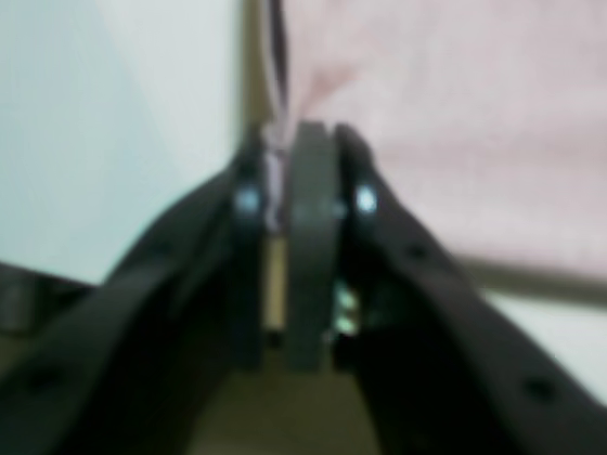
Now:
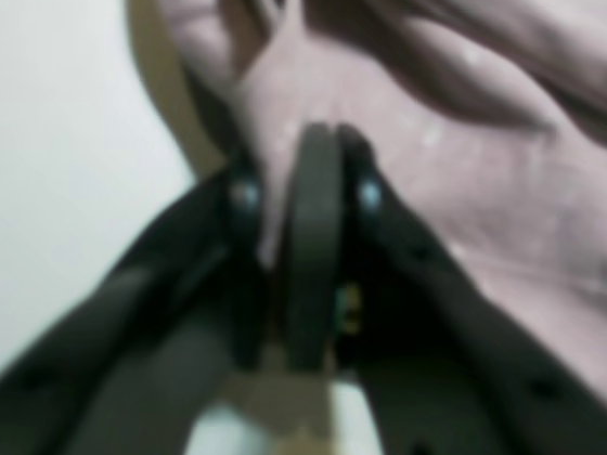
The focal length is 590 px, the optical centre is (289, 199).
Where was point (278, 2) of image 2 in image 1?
out of view
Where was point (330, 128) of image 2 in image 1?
moved
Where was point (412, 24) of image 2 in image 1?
out of view
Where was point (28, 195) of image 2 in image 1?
out of view
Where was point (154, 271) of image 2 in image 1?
on the gripper
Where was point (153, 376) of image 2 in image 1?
on the gripper
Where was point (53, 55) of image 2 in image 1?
out of view
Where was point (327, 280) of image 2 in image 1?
on the gripper
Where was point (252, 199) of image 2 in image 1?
on the gripper
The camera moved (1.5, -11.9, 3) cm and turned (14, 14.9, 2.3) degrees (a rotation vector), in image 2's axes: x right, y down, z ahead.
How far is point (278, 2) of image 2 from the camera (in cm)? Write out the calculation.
Match in image 1: out of view, so can't triangulate
Depth by eye ≈ 12.1 cm
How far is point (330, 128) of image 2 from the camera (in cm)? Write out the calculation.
Match in image 1: it moved, so can't triangulate
Depth by eye ≈ 11.8 cm
